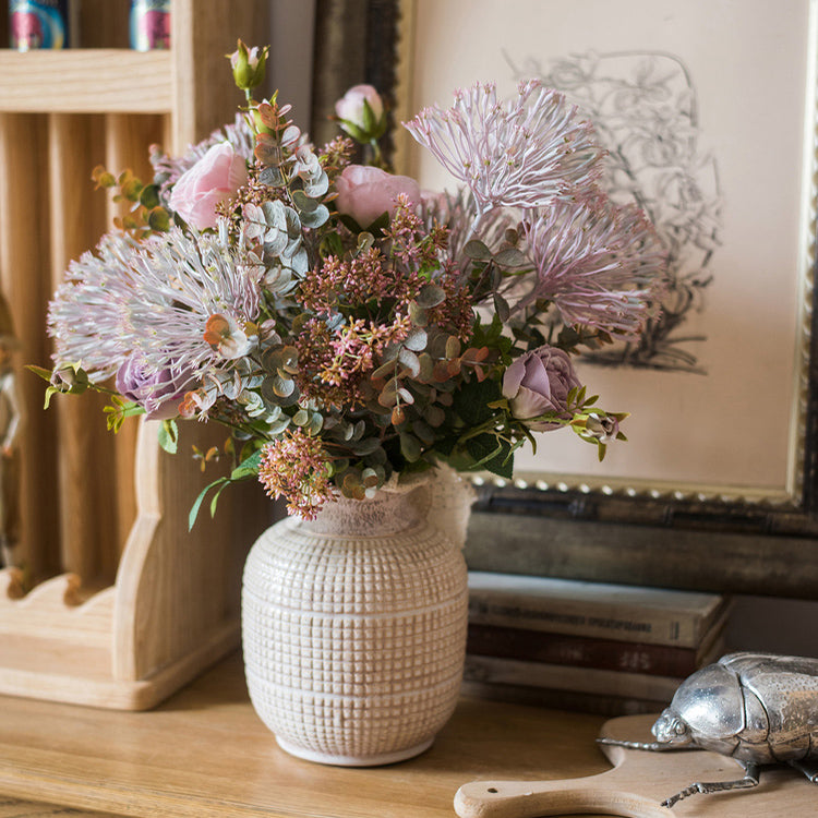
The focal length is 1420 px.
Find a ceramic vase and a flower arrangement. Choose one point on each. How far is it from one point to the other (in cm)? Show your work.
Ceramic vase: at (358, 626), depth ~ 103.6 cm
Flower arrangement: at (362, 291), depth ~ 96.7 cm
Difference in the image plane ~ 23.9 cm
Depth difference = 103.6 - 96.7 = 6.9 cm
Distance = sqrt(difference in the image plane**2 + depth difference**2) = sqrt(23.9**2 + 6.9**2) = 24.9 cm
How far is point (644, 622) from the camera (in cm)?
114.2
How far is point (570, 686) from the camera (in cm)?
116.8
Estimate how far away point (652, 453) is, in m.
1.212
